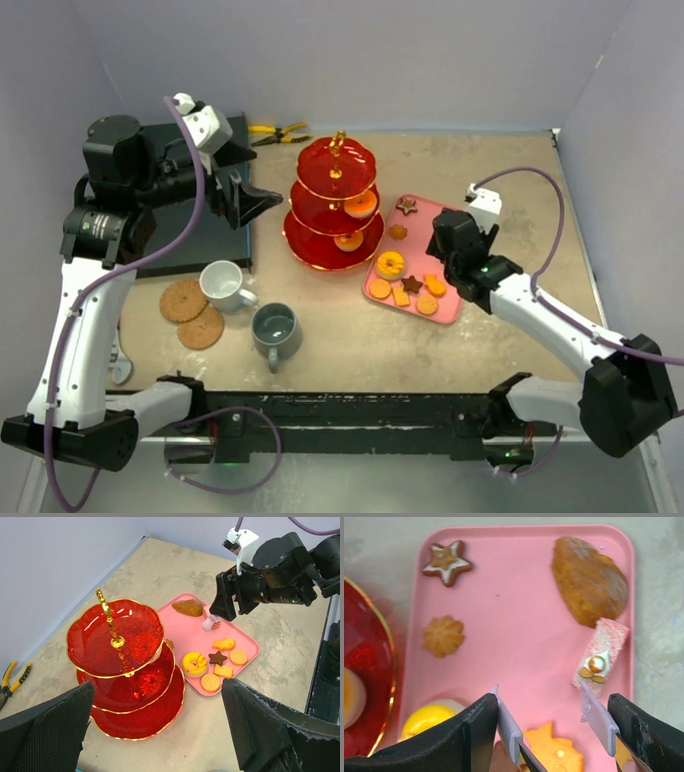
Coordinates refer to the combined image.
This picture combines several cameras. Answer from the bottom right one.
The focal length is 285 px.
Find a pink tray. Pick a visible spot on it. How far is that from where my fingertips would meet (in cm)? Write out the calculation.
Where the fingertips would meet: pixel (552, 699), depth ≈ 15.0 cm
Pink tray: pixel (522, 607), depth ≈ 28.6 cm
Forward = object depth − fingertip depth = 28.6 − 15.0 = 13.6 cm
Right of the fingertips ≈ -3.2 cm
Down from the fingertips ≈ -7.9 cm
Distance = √(forward² + right² + down²) = √(13.6² + (-3.2)² + (-7.9)²) = 16.1 cm
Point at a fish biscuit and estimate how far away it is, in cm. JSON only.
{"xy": [556, 754], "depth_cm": 25.3}
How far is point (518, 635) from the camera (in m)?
0.28
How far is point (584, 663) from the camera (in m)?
0.24
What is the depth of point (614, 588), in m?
0.26
